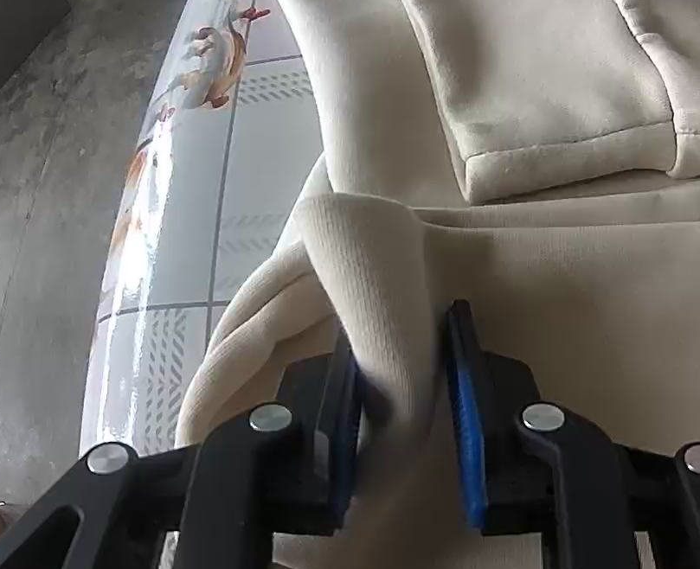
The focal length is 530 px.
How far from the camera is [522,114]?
0.138 meters

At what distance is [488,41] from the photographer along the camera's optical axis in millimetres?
152

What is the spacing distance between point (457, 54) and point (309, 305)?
0.091m

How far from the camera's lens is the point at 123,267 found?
0.180 m

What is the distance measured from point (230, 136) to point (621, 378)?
0.492 ft

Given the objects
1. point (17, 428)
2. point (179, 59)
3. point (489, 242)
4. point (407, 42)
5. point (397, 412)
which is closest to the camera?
point (397, 412)

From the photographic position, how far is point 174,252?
0.172 metres

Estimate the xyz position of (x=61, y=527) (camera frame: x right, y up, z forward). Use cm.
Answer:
(-4.1, -3.6, 6.2)

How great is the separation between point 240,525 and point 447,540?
61 mm

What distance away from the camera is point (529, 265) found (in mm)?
122

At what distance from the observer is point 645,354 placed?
0.113 meters

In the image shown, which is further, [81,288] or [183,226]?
[81,288]

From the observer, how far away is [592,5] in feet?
0.464

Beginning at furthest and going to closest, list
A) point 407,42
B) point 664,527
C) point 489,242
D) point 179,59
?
point 179,59
point 407,42
point 489,242
point 664,527

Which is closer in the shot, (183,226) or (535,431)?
(535,431)

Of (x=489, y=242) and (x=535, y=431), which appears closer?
(x=535, y=431)

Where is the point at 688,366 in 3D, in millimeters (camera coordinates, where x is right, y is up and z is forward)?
(80, -23, 109)

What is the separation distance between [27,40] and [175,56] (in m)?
1.266

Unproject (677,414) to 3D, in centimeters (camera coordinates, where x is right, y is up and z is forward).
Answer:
(7.6, -3.5, 10.7)

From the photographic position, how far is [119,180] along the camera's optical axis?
864 mm

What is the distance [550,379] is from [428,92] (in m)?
0.092

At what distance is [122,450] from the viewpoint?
0.074 m

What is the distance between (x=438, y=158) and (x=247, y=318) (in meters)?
0.068
